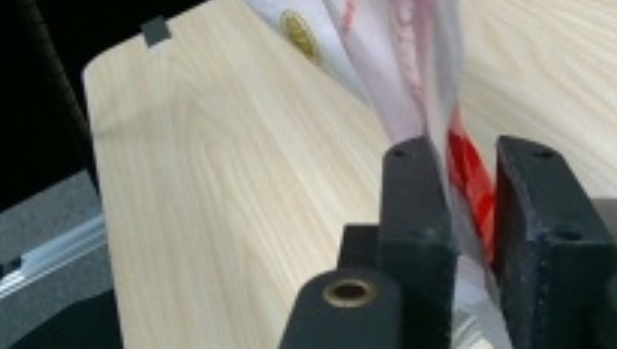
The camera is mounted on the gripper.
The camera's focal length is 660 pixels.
(1) Depth estimate for pixel (353, 154), please.
A) 0.17 m
B) 0.24 m
C) 0.35 m
Solution: C
(2) Say whether pixel (525, 194) is located less than 0.04 m from the camera that shot this.
A) Yes
B) No
Solution: B
(3) In this photo, does pixel (612, 94) lie less than 0.5 m from the point the shot was taken from?
A) Yes
B) No
Solution: A
(4) What distance separates pixel (552, 16) from the camera?
A) 0.38 m
B) 0.53 m
C) 0.27 m
D) 0.19 m
Solution: A
(5) How far does pixel (151, 233) lie from the point of view of this shot?
A) 0.20 m
B) 0.37 m
Solution: B
(6) Of the two, pixel (266, 248) and pixel (61, 254), which one is farther back?
A) pixel (61, 254)
B) pixel (266, 248)
Solution: A
(7) How far is pixel (552, 16) away from pixel (353, 154)?
A) 0.15 m
B) 0.10 m
C) 0.23 m
Solution: A
